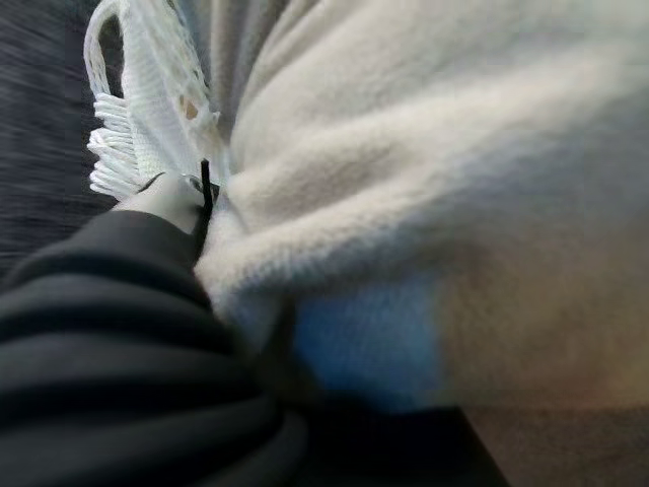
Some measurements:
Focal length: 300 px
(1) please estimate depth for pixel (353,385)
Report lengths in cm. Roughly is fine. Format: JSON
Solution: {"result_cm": 6}
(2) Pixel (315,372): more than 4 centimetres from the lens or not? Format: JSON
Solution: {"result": true}
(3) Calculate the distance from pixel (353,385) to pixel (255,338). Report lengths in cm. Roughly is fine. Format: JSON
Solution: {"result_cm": 2}
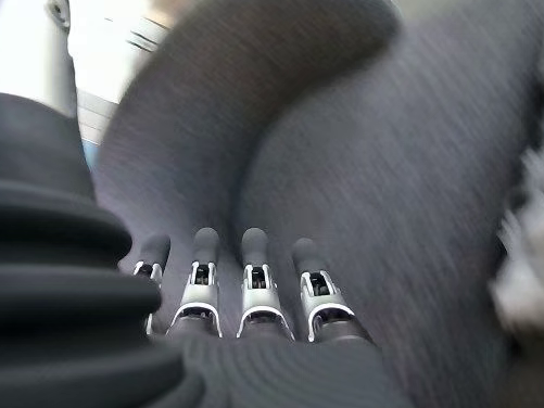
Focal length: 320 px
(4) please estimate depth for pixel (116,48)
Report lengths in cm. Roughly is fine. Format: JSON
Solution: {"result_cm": 187}
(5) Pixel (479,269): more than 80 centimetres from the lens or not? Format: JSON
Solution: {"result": false}
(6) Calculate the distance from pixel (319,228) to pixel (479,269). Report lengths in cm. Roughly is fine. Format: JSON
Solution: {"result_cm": 22}
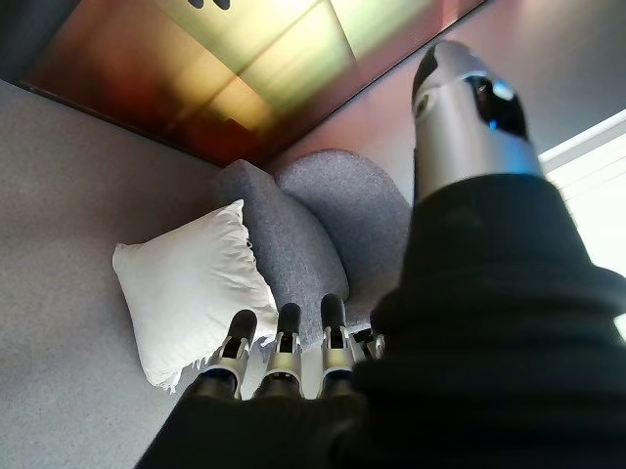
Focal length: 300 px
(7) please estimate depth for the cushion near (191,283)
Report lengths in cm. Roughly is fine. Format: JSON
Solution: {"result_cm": 73}
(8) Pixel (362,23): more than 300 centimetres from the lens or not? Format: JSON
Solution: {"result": false}
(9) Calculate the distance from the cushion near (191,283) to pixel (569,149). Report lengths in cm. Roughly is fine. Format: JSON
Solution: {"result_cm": 164}
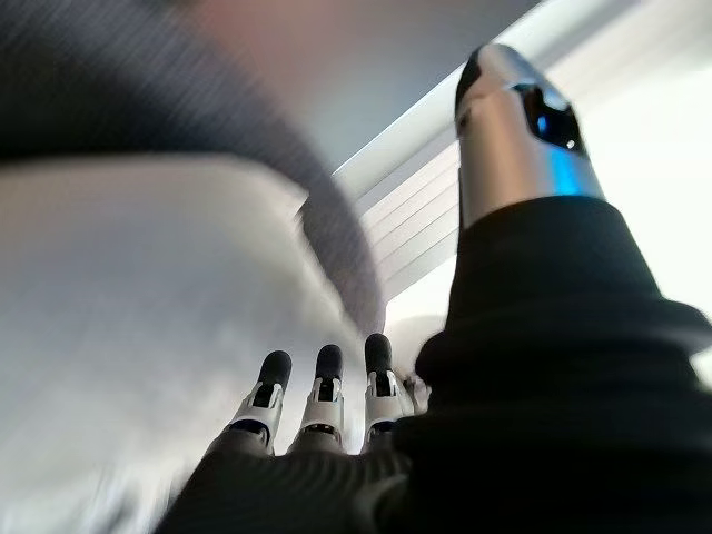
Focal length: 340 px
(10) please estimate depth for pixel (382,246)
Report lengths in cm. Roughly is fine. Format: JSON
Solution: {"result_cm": 164}
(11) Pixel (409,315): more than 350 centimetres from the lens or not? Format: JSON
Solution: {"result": false}
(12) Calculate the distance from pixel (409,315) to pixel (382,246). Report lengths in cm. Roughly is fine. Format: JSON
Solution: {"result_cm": 40}
